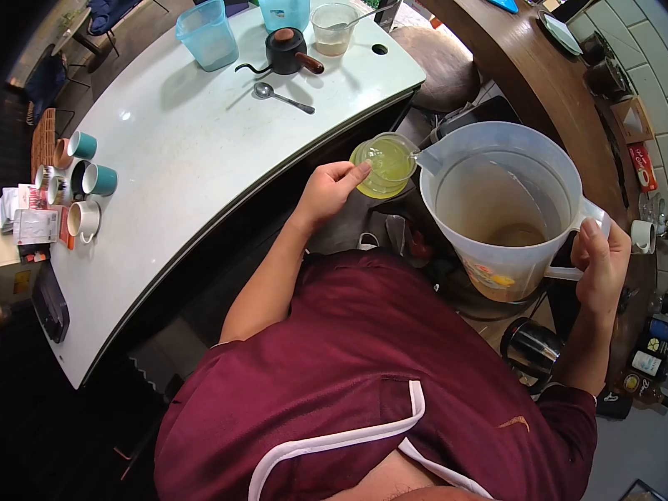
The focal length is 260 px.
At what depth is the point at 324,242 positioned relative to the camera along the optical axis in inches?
56.65

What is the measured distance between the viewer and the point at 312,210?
0.34 metres

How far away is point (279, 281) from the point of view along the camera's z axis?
1.134 feet

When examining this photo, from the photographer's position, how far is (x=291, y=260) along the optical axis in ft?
1.16

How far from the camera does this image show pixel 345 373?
180 millimetres

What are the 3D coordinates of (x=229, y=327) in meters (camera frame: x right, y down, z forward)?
(-0.159, 0.114, 0.351)

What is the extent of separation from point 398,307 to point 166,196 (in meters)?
0.47

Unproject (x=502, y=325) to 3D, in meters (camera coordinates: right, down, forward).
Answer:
(0.544, 0.244, 0.681)

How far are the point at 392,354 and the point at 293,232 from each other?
0.21m

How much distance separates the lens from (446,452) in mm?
117

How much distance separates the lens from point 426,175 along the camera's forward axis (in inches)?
10.21

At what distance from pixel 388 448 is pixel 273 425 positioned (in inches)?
3.08

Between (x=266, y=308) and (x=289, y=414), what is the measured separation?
0.20 meters

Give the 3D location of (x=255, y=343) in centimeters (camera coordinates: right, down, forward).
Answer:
(-8.1, 9.3, 24.1)

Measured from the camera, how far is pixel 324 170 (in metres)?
0.35

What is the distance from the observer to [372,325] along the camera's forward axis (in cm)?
25.6
